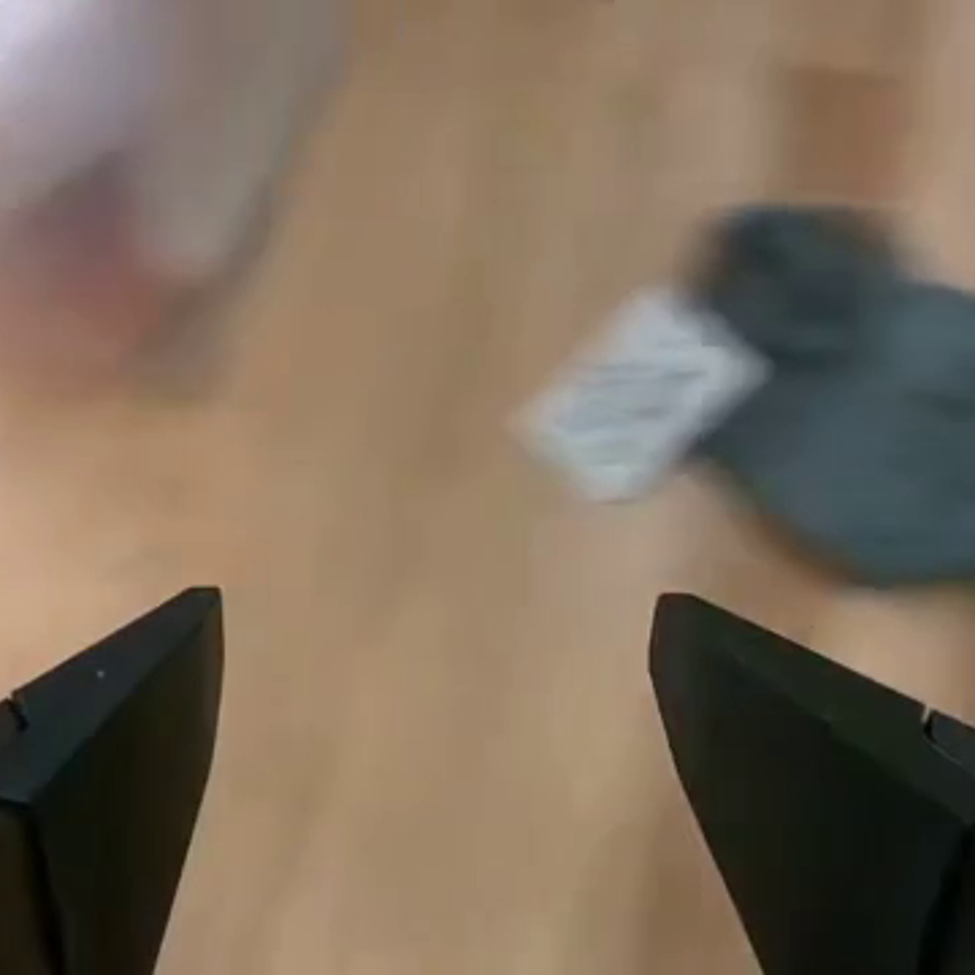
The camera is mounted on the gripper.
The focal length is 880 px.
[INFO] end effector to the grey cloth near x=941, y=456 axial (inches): 4.4
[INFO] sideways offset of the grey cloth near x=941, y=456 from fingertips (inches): 5.3 right
